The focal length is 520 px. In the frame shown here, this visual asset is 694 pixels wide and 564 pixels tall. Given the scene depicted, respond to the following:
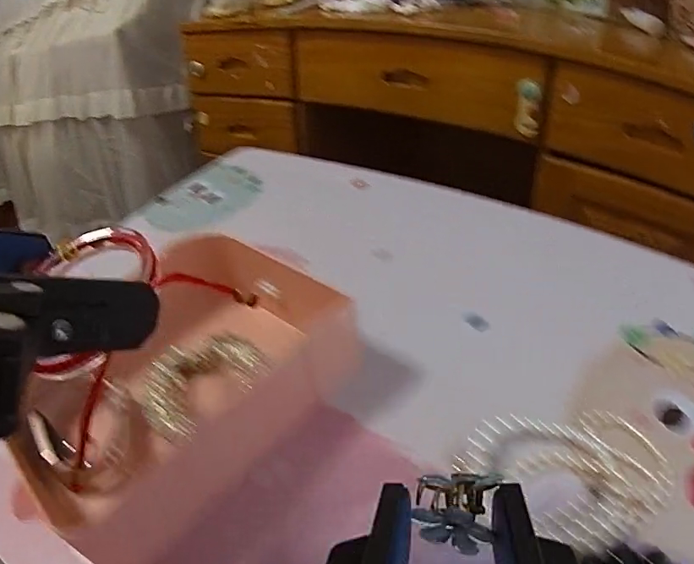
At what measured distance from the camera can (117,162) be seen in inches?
50.89

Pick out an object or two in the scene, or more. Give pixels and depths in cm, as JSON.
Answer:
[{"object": "small flower hair clip", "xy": [453, 509], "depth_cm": 11.8}]

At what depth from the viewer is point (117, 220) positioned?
4.880 feet

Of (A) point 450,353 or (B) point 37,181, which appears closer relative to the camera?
(A) point 450,353

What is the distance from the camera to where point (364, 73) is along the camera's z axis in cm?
87.9

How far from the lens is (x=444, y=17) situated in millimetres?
819

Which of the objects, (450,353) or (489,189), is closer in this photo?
(450,353)

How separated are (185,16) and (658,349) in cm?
128.8

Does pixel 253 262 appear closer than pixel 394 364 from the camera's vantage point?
No

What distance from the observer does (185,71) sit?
1.218 meters

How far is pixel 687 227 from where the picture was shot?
67.1 centimetres

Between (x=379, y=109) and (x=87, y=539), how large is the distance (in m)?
0.854

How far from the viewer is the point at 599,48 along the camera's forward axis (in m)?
0.671

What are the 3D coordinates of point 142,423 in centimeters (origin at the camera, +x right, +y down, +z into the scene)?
(-11.3, 7.1, 25.8)

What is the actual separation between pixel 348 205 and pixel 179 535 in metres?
0.291

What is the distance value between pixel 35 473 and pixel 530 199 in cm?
82.6

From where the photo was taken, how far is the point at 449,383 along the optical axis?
0.875ft

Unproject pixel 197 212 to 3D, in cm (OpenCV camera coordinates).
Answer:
(-13.4, -6.3, 44.5)
